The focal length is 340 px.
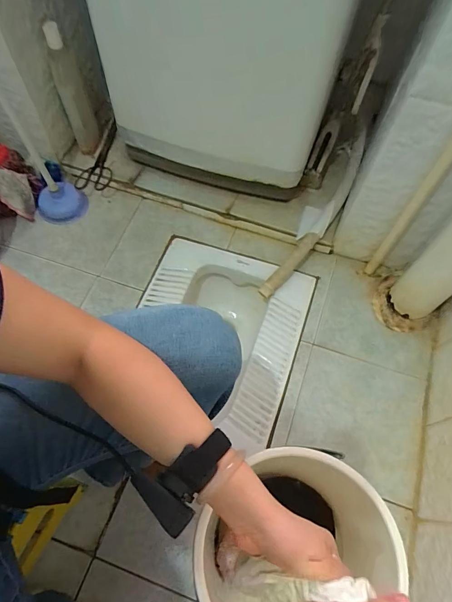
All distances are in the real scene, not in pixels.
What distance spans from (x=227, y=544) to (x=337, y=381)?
43.6cm

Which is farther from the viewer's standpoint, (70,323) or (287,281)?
(287,281)

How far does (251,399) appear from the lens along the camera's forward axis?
30.30 inches

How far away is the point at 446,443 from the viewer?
0.651 m

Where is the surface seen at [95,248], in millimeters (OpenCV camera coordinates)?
(-367, -132, 967)

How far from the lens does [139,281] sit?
920 millimetres

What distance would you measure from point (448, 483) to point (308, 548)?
1.663 ft

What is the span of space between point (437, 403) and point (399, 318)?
23.6cm

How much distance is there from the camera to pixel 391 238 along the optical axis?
894 millimetres

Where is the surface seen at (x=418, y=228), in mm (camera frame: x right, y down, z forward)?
(450, -158, 853)

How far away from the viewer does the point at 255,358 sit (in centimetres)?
81.7

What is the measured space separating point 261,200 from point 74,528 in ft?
3.093

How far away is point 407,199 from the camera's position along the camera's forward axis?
80.9cm

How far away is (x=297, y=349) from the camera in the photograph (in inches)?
33.11

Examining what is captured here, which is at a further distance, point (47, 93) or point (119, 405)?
point (47, 93)

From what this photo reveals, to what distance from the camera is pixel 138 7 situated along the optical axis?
28.53 inches

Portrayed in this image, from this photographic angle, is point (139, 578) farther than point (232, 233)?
No

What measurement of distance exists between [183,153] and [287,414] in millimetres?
723

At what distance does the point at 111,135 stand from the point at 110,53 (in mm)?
174

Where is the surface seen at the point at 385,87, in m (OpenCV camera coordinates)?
(0.515, -0.673, 1.257)

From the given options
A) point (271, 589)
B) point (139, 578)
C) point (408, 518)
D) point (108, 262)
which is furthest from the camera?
point (108, 262)

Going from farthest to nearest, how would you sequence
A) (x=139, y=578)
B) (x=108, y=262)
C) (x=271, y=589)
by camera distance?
(x=108, y=262)
(x=139, y=578)
(x=271, y=589)

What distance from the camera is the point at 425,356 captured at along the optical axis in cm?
84.7
